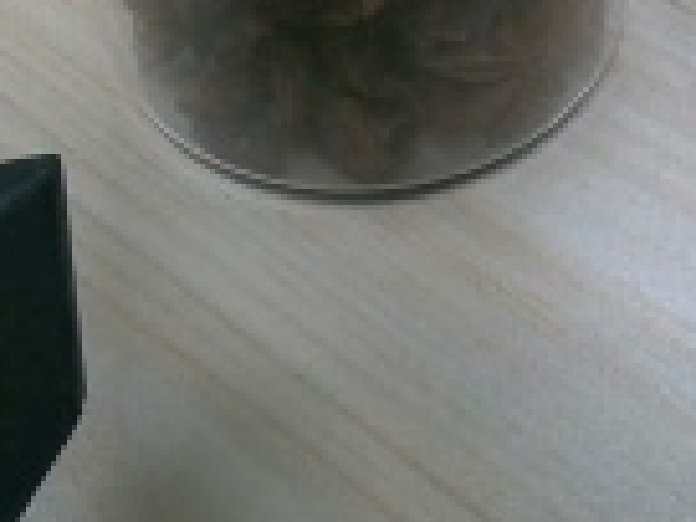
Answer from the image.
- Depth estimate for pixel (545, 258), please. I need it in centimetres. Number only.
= 12.0
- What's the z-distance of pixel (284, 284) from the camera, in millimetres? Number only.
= 122
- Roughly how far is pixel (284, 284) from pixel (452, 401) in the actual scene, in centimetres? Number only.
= 2.2
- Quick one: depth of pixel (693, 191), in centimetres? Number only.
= 12.2
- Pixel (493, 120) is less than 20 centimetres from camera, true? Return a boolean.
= true
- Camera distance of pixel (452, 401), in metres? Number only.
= 0.113
